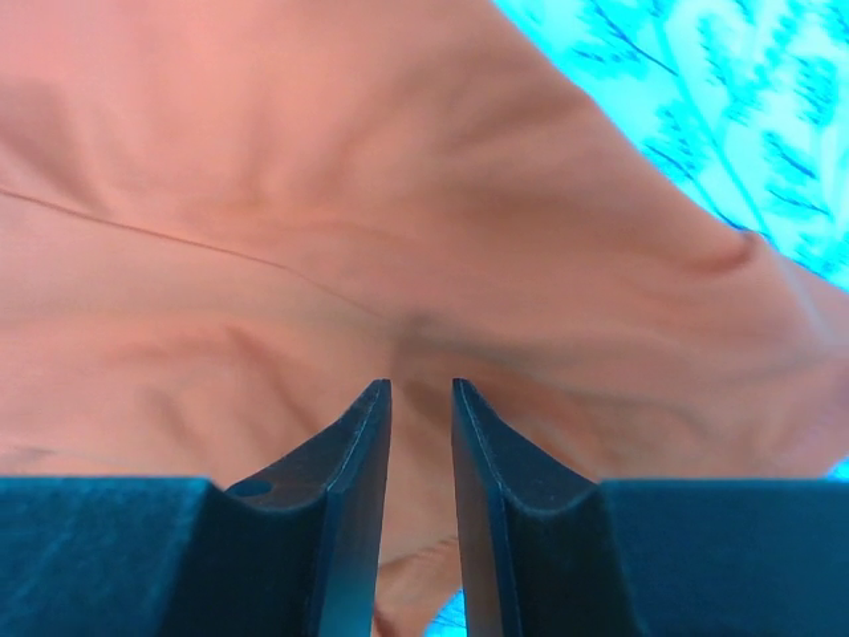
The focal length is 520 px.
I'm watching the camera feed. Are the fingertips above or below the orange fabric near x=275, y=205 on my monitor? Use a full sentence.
In the picture, the fingertips are below the orange fabric near x=275, y=205.
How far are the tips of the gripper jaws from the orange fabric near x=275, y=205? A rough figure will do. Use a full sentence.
The distance separating the orange fabric near x=275, y=205 from the fingertips is 7 cm.
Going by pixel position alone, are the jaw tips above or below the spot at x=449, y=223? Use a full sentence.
The jaw tips appear below the spot at x=449, y=223 in the photo.
